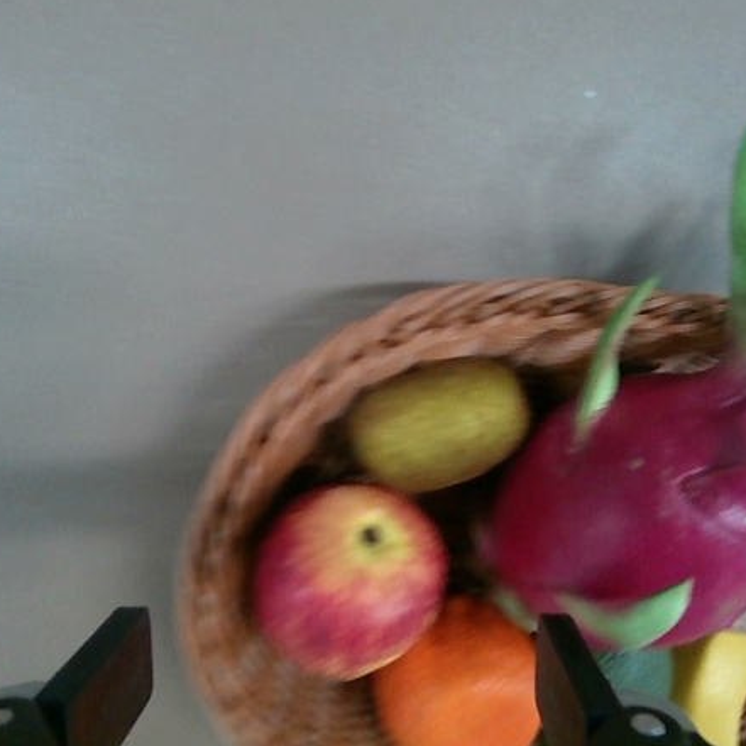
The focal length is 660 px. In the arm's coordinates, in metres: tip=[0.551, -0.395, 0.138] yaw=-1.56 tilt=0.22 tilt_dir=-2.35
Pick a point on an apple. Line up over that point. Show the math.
Apple: pixel (352, 560)
Going straight down, the gripper lands at: (324, 529)
Gap right in the picture: about 0.009 m
Gap up in the picture: about -0.010 m
Picture right, in the arm's axes = (cos(yaw), sin(yaw)) = (cos(-1.56), sin(-1.56)) = (0.011, -1.000)
Picture up, in the arm's axes = (-sin(yaw), cos(yaw)) = (1.000, 0.011)
Move = gap right * picture right + gap up * picture up = 0.009 * (0.011, -1.000) + (-0.010) * (1.000, 0.011) = (-0.010, -0.009) m
Target = tip + move = (0.551, -0.395) + (-0.010, -0.009) = (0.541, -0.404) m
Length of the move = sqrt((-0.010)^2 + (-0.009)^2) = 0.013 m
Lined up already (within 0.02 m)? 0.013 < 0.02, so yes
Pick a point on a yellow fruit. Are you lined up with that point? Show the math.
Yellow fruit: pixel (442, 422)
Going straight down, the gripper lands at: (324, 529)
Gap right in the picture: about 0.042 m
Gap up in the picture: about 0.038 m
Picture right, in the arm's axes = (cos(yaw), sin(yaw)) = (cos(-1.56), sin(-1.56)) = (0.011, -1.000)
Picture up, in the arm's axes = (-sin(yaw), cos(yaw)) = (1.000, 0.011)
Move = gap right * picture right + gap up * picture up = 0.042 * (0.011, -1.000) + 0.038 * (1.000, 0.011) = (0.038, -0.042) m
Target = tip + move = (0.551, -0.395) + (0.038, -0.042) = (0.589, -0.437) m
Length of the move = sqrt(0.038^2 + (-0.042)^2) = 0.057 m
Lined up (within 0.02 m)? 0.057 >= 0.02, so no
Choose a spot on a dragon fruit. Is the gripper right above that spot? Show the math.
Dragon fruit: pixel (663, 493)
Going straight down, the gripper lands at: (324, 529)
Gap right in the picture: about 0.105 m
Gap up in the picture: about 0.021 m
Picture right, in the arm's axes = (cos(yaw), sin(yaw)) = (cos(-1.56), sin(-1.56)) = (0.011, -1.000)
Picture up, in the arm's axes = (-sin(yaw), cos(yaw)) = (1.000, 0.011)
Move = gap right * picture right + gap up * picture up = 0.105 * (0.011, -1.000) + 0.021 * (1.000, 0.011) = (0.022, -0.105) m
Target = tip + move = (0.551, -0.395) + (0.022, -0.105) = (0.573, -0.500) m
Length of the move = sqrt(0.022^2 + (-0.105)^2) = 0.107 m
Lined up (within 0.02 m)? 0.107 >= 0.02, so no
